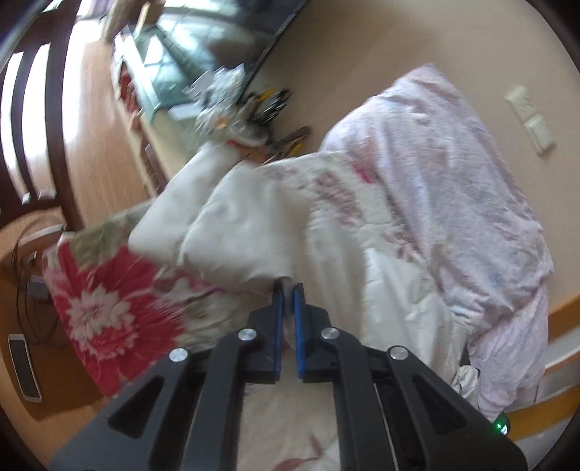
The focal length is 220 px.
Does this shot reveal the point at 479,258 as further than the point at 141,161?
No

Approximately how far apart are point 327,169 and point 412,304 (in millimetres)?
245

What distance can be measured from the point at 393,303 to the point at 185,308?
0.225 m

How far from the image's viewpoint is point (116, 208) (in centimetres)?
74.2

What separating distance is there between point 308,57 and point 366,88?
228mm

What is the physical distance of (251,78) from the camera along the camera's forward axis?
0.571 metres

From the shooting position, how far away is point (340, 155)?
401 mm

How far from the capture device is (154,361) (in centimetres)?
12.5

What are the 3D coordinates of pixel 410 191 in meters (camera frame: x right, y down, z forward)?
(0.240, -0.089, 0.388)

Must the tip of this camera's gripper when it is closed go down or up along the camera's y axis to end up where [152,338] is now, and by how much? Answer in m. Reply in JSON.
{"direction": "down", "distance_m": 0.044}

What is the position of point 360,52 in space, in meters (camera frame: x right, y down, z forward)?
(0.211, -0.538, 0.460)

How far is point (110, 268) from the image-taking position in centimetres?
13.3

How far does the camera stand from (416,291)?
0.261 metres

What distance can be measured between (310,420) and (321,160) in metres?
0.364

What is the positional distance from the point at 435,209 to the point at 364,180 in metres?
0.160

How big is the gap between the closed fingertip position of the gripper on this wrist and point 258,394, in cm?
10.5

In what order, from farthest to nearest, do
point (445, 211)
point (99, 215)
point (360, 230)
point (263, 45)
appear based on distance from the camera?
point (99, 215), point (263, 45), point (445, 211), point (360, 230)

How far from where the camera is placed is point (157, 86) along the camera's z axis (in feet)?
1.981

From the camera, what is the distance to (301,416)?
0.159 metres

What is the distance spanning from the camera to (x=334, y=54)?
50.5 centimetres

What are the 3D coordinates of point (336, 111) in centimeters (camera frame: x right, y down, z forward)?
(14.9, -39.6, 61.4)

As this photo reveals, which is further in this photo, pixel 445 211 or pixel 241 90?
pixel 241 90

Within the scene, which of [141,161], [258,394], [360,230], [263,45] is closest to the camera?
[258,394]

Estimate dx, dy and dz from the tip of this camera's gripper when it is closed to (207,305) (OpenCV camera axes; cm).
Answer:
(-6.7, 2.3, 4.0)

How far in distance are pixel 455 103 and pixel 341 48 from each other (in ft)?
1.237

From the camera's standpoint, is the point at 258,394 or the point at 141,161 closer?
the point at 258,394

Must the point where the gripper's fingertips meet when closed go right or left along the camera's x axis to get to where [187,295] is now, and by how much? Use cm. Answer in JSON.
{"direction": "left", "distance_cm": 8.3}
